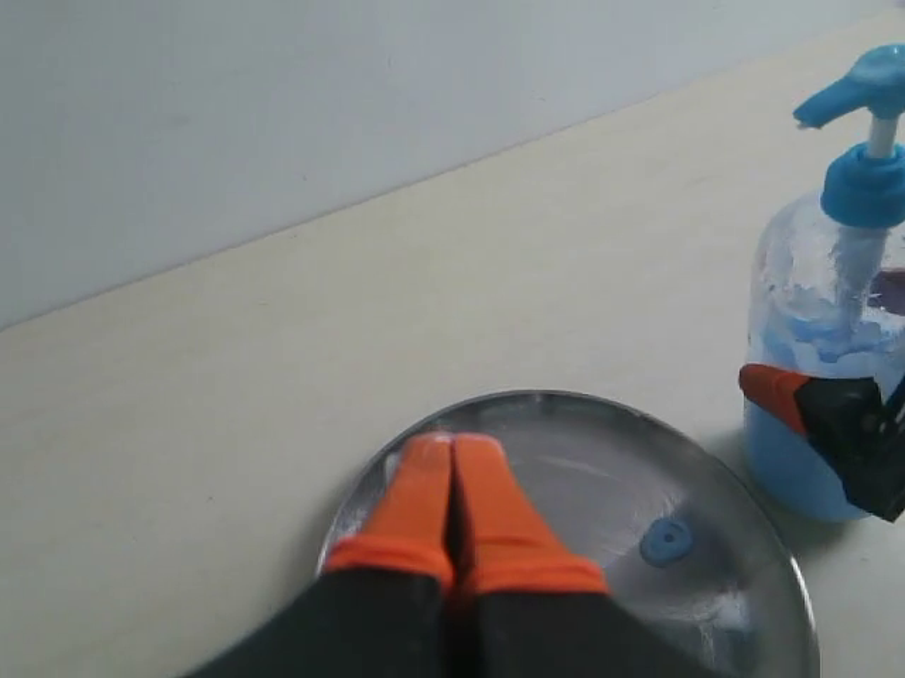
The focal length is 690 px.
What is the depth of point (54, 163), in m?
0.48
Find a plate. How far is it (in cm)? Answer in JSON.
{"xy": [594, 458], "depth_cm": 43.6}
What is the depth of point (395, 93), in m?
0.57
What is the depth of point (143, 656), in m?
0.37
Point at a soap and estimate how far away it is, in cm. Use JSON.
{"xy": [665, 537], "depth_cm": 39.8}
